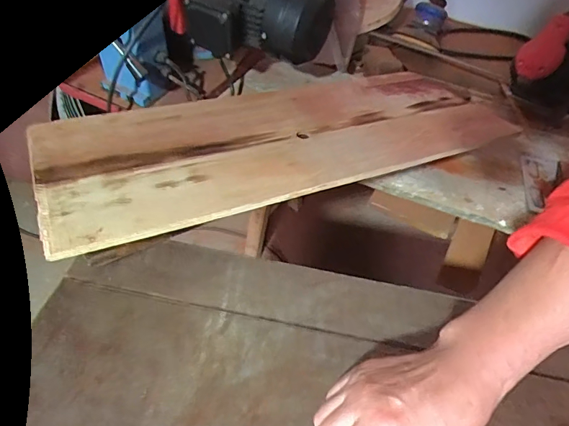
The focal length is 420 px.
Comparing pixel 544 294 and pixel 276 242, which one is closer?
pixel 544 294

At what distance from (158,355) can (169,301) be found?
5.6 centimetres

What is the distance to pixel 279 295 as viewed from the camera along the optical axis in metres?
0.429

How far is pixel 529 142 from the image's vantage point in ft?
2.411

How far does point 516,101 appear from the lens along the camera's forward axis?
87.0 cm

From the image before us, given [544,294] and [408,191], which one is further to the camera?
[408,191]

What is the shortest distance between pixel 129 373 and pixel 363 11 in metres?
0.896

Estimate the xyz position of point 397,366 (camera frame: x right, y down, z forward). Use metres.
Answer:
(0.085, 0.115, 0.316)

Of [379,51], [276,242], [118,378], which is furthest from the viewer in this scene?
[276,242]

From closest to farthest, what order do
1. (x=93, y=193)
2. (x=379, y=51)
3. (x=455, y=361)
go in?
1. (x=455, y=361)
2. (x=93, y=193)
3. (x=379, y=51)

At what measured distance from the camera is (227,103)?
609 millimetres

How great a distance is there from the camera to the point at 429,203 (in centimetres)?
66.1

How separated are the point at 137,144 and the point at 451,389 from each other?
416mm

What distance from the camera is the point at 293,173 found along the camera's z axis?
1.581 feet

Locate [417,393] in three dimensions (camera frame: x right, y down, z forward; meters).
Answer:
(0.089, 0.121, 0.284)

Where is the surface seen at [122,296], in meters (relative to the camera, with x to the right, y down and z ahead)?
(-0.160, 0.082, 0.417)

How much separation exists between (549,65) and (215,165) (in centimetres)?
64.6

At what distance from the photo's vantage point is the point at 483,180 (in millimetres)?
676

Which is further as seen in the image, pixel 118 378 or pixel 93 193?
pixel 93 193

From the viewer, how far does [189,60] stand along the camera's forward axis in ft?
2.628

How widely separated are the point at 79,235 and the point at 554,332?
388mm

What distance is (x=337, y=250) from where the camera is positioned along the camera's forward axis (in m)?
1.472

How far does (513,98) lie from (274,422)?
82.6cm
